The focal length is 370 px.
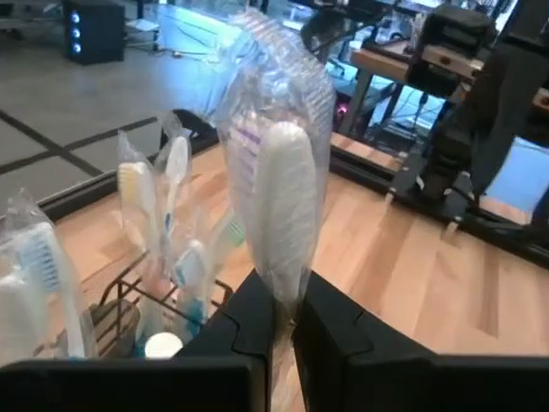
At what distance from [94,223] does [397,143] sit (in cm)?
255.3

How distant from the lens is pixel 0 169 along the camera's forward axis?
1.81 metres

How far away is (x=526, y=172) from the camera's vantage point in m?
3.33

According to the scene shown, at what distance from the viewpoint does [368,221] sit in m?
0.57

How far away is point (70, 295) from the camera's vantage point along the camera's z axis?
156mm

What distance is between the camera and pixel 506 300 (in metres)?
0.50

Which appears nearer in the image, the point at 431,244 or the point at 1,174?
the point at 431,244

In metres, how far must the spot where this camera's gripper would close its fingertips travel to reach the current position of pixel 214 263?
0.09

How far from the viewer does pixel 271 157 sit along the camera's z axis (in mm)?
77

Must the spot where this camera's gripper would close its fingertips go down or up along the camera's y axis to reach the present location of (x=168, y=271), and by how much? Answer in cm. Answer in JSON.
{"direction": "down", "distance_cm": 2.5}

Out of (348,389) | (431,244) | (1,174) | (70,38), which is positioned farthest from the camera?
(70,38)

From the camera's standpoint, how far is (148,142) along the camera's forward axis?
7.873ft

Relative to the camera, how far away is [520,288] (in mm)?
526

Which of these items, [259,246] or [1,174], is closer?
[259,246]

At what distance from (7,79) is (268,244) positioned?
3.46m

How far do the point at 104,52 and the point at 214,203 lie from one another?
138.75 inches

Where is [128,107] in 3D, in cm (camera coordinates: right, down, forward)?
(-113.1, -76.6, 279.4)

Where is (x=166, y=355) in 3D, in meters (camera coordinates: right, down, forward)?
(-0.063, 0.087, 0.210)

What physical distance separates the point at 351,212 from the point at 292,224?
51.8 cm

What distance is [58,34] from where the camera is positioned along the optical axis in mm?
3581

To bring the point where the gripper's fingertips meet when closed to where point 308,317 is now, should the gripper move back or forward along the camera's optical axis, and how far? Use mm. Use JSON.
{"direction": "back", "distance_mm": 33}

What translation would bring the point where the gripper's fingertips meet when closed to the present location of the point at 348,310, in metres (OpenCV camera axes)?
(0.013, 0.001, -0.034)

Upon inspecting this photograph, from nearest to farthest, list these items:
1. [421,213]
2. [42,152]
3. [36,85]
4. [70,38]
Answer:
[421,213]
[42,152]
[36,85]
[70,38]

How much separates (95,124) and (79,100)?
0.42 meters

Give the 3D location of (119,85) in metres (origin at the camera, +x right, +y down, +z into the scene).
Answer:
(-1.331, -1.035, 3.087)

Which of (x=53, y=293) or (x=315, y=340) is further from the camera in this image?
(x=53, y=293)

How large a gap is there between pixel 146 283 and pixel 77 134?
2.41 m
